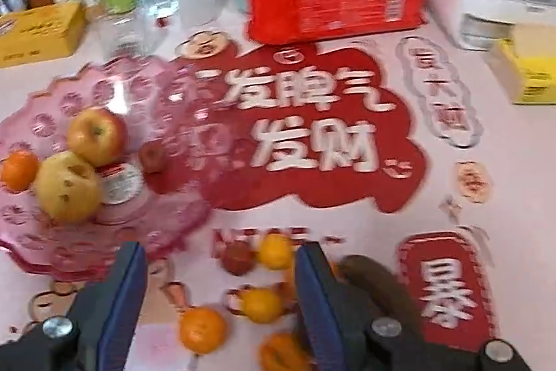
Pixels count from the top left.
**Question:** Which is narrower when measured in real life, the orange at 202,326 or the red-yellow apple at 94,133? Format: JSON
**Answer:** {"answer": "orange"}

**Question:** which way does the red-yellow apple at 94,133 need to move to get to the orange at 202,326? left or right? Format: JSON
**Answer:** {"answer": "right"}

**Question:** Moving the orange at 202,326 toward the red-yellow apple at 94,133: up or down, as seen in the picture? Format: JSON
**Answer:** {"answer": "up"}

